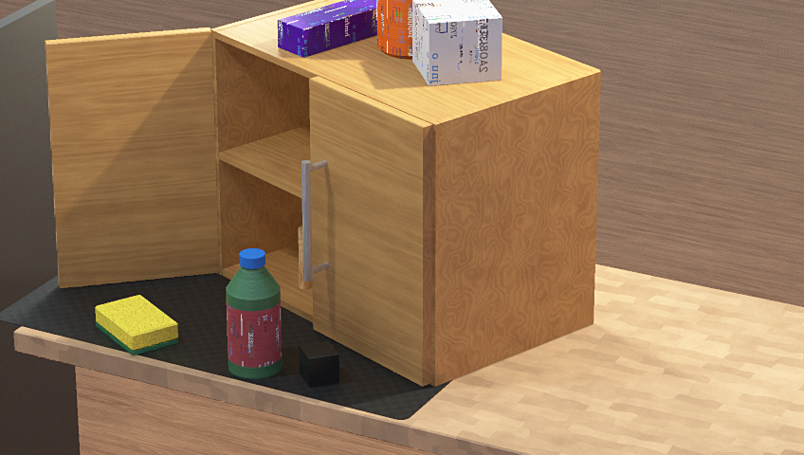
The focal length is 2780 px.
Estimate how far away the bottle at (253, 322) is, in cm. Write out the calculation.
Real span ≈ 15.6 cm
Edge pixels: (251, 248), (255, 378)
Apparent span = sqrt((255 - 251)^2 + (378 - 248)^2) = 130 px
Distance = focal length * real span / apparent span = 2780 * 15.6 / 130 = 333.6 cm
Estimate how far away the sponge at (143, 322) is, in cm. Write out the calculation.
Real span ≈ 8.2 cm
Edge pixels: (105, 333), (168, 316)
Apparent span = sqrt((168 - 105)^2 + (333 - 316)^2) = 65 px
Distance = focal length * real span / apparent span = 2780 * 8.2 / 65 = 350.7 cm
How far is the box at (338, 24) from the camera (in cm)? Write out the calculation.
Real span ≈ 12.9 cm
Edge pixels: (277, 42), (377, 13)
Apparent span = sqrt((377 - 277)^2 + (42 - 13)^2) = 104 px
Distance = focal length * real span / apparent span = 2780 * 12.9 / 104 = 344.8 cm
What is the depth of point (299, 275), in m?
3.483
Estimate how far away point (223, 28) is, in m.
3.418
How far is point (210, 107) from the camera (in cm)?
345.3
